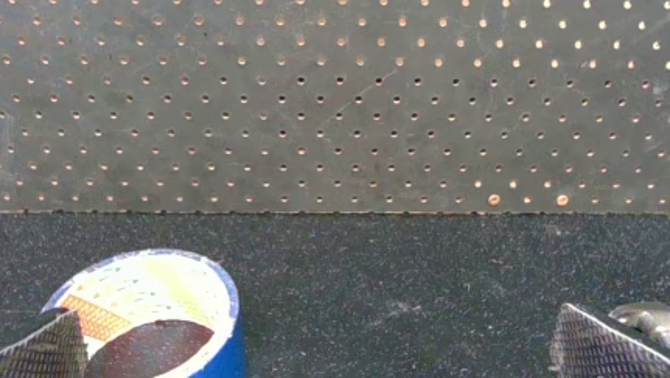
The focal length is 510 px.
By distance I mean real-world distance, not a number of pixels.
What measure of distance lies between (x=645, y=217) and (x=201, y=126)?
1.097ft

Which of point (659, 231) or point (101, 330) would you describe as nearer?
point (101, 330)

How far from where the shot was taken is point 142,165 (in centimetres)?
36.1

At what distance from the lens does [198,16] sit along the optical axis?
0.311 meters

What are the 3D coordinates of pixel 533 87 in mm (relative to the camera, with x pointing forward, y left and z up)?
(341, -133, 68)

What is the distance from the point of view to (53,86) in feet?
1.085

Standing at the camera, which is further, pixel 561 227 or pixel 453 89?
pixel 561 227

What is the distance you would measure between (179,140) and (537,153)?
0.253m

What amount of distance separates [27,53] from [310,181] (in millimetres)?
207

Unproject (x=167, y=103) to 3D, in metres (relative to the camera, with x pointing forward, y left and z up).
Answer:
(0.339, 0.114, 0.058)

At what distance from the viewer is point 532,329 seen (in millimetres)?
299

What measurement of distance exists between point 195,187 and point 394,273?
0.156 m

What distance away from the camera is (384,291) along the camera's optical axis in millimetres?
321

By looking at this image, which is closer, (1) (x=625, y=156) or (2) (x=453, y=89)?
(2) (x=453, y=89)

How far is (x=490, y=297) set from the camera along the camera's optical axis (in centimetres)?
31.8

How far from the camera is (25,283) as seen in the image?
31.8cm

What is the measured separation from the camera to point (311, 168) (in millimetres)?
366

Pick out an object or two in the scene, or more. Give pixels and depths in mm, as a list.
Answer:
- pegboard [322, 45]: 322 mm
